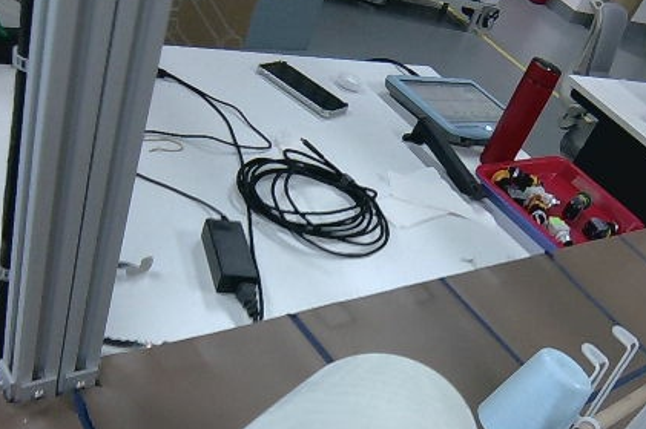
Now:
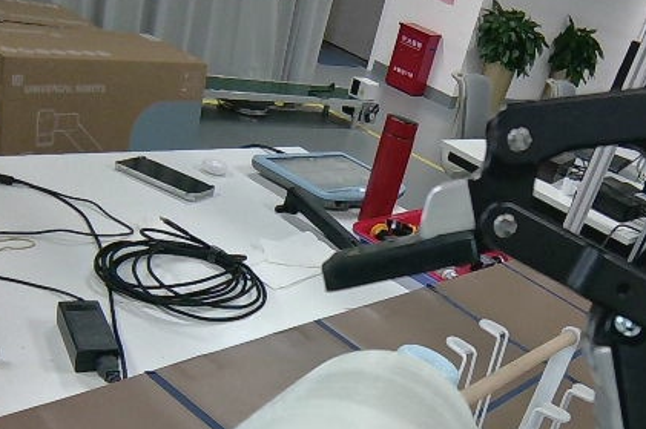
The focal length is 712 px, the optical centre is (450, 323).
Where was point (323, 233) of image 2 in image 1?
[445, 170]
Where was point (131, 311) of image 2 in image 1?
[266, 234]
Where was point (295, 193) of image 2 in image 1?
[424, 124]
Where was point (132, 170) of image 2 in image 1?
[273, 76]
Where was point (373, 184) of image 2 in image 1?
[502, 127]
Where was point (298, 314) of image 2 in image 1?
[419, 261]
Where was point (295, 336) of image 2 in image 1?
[420, 292]
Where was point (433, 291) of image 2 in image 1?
[552, 261]
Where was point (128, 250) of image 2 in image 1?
[267, 167]
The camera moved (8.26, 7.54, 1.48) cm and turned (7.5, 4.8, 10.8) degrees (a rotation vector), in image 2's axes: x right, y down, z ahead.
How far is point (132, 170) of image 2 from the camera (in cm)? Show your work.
In image 1: (273, 76)
Lens distortion: small
Corrected for the turn = (273, 76) rotated by (-7.5, -4.8, -10.8) degrees = (181, 213)
Disparity in x = 181 - 132 = 49 px
Pixels from centre = 181 - 450 = -269 px
Depth = (focal length · move right - pixels from centre · move ahead) / disparity = (712 · 8.26 - (-269) · 1.48) / 49 = (5881.12 - (-398.12)) / 49 = 6279.24 / 49 = 128.1 cm
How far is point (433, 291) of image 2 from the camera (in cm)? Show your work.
In image 1: (552, 261)
Lens distortion: small
Corrected for the turn = (552, 261) rotated by (-7.5, -4.8, -10.8) degrees = (487, 342)
Disparity in x = 487 - 433 = 54 px
Pixels from centre = 487 - 450 = 37 px
Depth = (focal length · move right - pixels from centre · move ahead) / disparity = (712 · 8.26 - 37 · 1.48) / 54 = (5881.12 - 54.76) / 54 = 5826.36 / 54 = 107.9 cm
